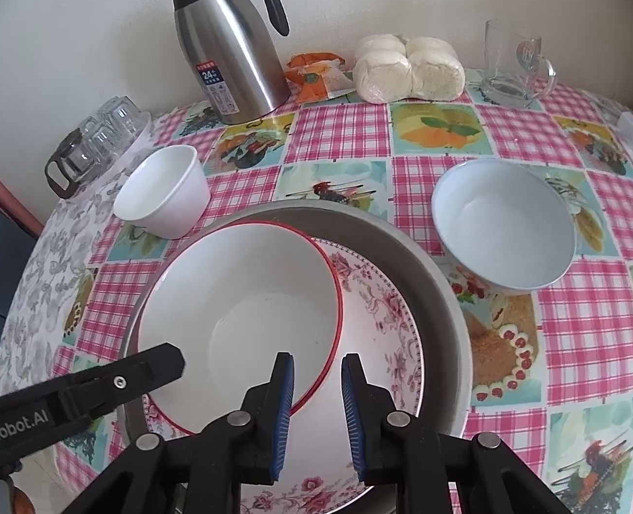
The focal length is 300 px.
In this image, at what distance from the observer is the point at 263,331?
18.2 cm

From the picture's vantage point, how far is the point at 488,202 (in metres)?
0.215

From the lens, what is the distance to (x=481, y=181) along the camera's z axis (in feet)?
0.695

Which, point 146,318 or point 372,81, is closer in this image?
point 146,318

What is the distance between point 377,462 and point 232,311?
0.498 ft

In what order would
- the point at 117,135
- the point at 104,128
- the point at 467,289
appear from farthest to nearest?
the point at 117,135
the point at 104,128
the point at 467,289

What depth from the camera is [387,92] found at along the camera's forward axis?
0.346m

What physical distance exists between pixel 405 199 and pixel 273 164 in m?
0.163

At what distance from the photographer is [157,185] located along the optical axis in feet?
1.126

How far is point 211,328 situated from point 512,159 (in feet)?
1.100

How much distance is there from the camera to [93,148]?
441 mm

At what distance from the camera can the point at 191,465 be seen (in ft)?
0.172

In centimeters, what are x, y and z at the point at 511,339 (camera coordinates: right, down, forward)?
(14.5, 5.8, 18.3)

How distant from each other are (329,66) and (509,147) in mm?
272

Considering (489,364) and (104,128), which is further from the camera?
(104,128)

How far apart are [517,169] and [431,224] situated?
9.4cm

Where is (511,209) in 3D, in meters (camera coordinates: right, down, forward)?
(0.159, -0.042, 0.206)

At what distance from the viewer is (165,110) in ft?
1.879

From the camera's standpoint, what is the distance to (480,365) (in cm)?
18.1

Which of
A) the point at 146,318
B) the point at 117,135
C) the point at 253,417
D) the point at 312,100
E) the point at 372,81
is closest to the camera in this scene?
the point at 253,417

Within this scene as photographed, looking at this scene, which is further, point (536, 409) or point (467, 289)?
point (467, 289)

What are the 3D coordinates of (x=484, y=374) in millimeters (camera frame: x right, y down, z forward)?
(119, 80, 177)

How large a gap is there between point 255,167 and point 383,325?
0.259m
